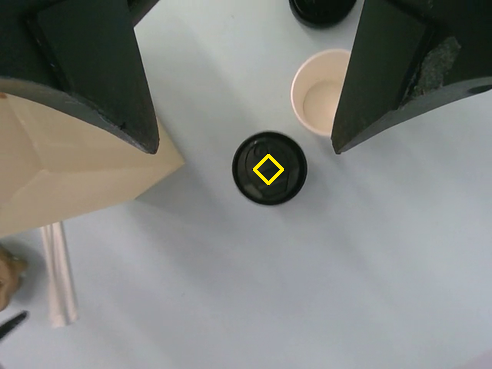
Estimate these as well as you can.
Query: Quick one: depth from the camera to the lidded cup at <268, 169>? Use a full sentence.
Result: From the lens, the lidded cup at <268, 169> is about 34.6 cm away.
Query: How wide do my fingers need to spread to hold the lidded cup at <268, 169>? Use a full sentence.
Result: Side to side, the width of the lidded cup at <268, 169> is about 8.7 cm.
